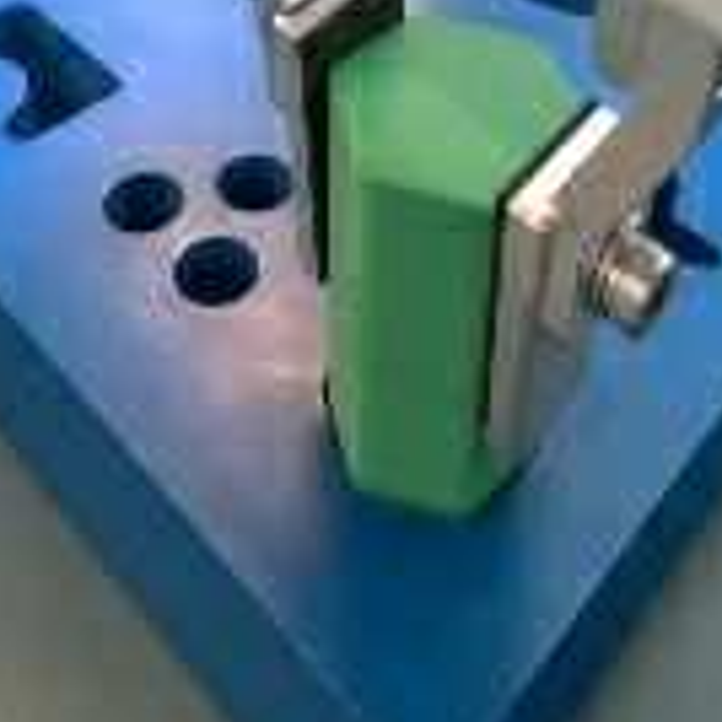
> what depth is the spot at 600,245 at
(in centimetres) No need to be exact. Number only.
11
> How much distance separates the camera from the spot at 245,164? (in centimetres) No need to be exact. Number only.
21
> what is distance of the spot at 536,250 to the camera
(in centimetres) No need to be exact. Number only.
11
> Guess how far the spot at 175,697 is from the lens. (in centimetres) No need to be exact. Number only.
18
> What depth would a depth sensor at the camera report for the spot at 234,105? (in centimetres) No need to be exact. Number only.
22
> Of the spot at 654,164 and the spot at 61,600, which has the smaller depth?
spot at 654,164
